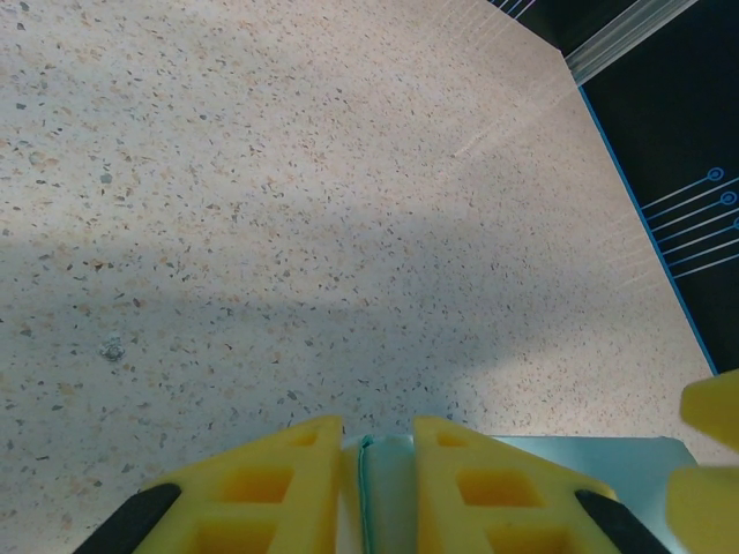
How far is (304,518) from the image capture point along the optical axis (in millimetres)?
57

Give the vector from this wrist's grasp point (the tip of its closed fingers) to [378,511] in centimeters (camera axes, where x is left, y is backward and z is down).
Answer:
(0.0, 1.1, 0.9)

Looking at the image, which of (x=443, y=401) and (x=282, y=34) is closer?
(x=443, y=401)

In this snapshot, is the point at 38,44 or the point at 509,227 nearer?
the point at 38,44

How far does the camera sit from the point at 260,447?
0.08m

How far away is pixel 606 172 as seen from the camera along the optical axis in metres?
0.60

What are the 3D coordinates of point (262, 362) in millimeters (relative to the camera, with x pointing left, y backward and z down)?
(46, -192, 37)

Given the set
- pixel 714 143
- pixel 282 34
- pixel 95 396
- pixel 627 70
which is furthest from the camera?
pixel 627 70

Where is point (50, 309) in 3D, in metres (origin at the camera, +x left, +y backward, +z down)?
(0.109, -0.152, 0.011)

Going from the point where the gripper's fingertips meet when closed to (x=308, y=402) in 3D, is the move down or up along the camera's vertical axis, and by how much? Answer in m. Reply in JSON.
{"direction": "down", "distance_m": 0.021}

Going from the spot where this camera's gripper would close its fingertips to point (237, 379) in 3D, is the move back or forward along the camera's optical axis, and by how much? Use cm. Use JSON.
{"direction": "forward", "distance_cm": 9.0}

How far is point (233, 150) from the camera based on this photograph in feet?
0.75

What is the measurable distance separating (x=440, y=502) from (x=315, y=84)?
28.0 cm

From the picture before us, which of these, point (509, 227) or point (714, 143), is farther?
point (714, 143)

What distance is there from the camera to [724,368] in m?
0.58

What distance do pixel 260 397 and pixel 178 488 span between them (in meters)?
0.12

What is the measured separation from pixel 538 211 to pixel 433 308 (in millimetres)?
205

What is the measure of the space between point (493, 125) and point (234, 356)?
0.35m

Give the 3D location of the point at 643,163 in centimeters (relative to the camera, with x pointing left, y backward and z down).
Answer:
(-40.8, -66.2, -16.8)

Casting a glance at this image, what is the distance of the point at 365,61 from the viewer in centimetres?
33.7

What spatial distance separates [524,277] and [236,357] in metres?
0.25

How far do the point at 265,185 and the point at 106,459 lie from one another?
141 millimetres

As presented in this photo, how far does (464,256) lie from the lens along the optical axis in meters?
0.32

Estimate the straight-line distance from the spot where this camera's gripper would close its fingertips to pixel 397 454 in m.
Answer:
0.006

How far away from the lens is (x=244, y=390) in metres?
0.18

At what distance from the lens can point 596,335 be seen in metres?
0.40

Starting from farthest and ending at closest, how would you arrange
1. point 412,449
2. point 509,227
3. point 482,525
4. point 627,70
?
point 627,70
point 509,227
point 412,449
point 482,525
